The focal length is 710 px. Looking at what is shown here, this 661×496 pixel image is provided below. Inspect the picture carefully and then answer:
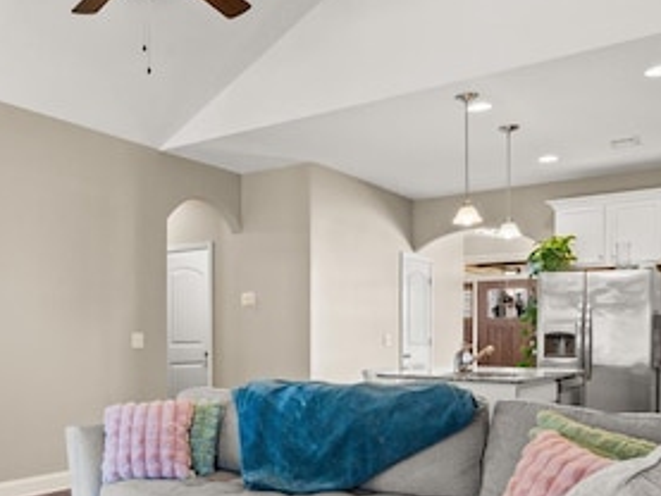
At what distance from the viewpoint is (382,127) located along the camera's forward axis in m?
5.66

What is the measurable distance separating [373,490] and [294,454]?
352mm

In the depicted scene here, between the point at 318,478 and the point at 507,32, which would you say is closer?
the point at 318,478

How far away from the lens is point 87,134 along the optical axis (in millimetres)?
5362

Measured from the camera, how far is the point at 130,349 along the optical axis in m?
5.54

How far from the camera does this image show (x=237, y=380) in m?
6.80

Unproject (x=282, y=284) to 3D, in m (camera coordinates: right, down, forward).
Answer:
(-0.48, 0.36, 6.63)

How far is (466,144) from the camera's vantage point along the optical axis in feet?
20.3

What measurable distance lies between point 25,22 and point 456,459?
3472 mm

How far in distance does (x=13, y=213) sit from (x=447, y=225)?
4904 mm

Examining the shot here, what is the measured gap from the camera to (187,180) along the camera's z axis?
6.30m

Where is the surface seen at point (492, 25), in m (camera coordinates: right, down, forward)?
(0.90, -1.27, 4.62)

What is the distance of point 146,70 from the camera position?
16.6 feet

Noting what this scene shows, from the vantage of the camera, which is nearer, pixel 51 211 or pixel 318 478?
pixel 318 478

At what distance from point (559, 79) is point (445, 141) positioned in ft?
4.66

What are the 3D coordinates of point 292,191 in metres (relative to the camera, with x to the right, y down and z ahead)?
(-0.40, -0.49, 6.70)

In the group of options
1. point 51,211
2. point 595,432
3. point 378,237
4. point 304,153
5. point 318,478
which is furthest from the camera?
point 378,237

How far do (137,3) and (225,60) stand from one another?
98 centimetres

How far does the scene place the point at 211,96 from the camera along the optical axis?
5.65 meters

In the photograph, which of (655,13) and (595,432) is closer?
(595,432)

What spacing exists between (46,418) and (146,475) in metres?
2.10

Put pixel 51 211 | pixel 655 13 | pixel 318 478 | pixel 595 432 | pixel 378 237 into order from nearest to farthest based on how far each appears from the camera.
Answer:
pixel 595 432, pixel 318 478, pixel 655 13, pixel 51 211, pixel 378 237

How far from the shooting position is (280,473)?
291 cm
